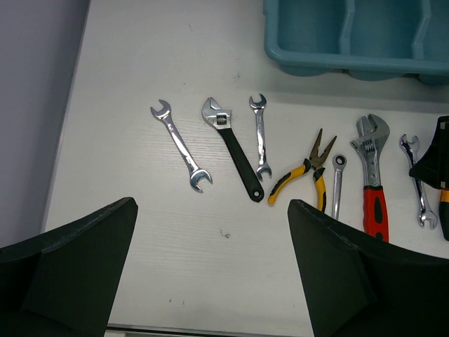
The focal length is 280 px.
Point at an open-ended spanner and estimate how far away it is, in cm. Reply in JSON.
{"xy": [410, 147], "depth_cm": 45.5}
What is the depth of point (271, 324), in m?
0.403
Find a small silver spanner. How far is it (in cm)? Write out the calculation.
Position in the image: (339, 161)
Edges: (338, 216), (340, 154)
Size in pixels = √((340 - 338)² + (216 - 154)²) = 62 px
Physical size ≈ 10.1 cm
Distance from the camera = focal length × physical size / size in pixels = 280 × 10.1 / 62 = 45.6 cm
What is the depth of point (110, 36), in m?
0.495
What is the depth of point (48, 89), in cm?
46.0
